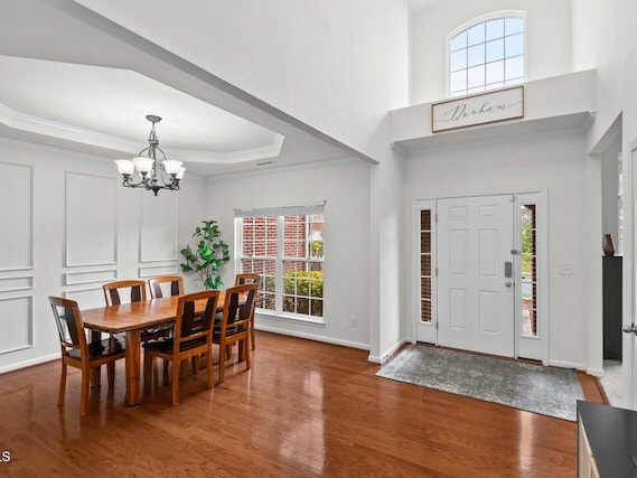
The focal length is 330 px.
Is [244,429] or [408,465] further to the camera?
[244,429]

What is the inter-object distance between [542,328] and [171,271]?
5.30 meters

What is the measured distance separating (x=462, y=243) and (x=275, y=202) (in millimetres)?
2776

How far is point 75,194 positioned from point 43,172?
0.39 m

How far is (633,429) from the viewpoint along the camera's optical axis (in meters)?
1.10

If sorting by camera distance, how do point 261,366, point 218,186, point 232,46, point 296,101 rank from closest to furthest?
point 232,46, point 296,101, point 261,366, point 218,186

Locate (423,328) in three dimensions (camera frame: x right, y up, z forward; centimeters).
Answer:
(143, -121, 443)

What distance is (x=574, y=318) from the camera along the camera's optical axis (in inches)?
139

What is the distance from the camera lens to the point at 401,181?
4.47 m

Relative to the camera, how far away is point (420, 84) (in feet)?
16.8

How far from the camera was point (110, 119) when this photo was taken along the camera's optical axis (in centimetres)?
353

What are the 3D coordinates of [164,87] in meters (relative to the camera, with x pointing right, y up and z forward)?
(-1.28, 1.26, 2.81)

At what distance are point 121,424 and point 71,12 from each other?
2.73m

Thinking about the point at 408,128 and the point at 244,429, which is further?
the point at 408,128

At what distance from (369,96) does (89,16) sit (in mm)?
2799

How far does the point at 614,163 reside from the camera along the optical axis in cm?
422

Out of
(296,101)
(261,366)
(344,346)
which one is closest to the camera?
(296,101)

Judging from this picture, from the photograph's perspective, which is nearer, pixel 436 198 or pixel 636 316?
pixel 636 316

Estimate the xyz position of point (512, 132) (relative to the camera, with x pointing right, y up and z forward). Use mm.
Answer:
(2255, 1233, 3759)

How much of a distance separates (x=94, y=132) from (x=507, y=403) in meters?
5.18

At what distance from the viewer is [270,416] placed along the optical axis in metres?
2.71

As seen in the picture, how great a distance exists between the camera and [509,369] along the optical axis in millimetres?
3534

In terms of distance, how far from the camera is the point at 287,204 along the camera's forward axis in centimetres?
506
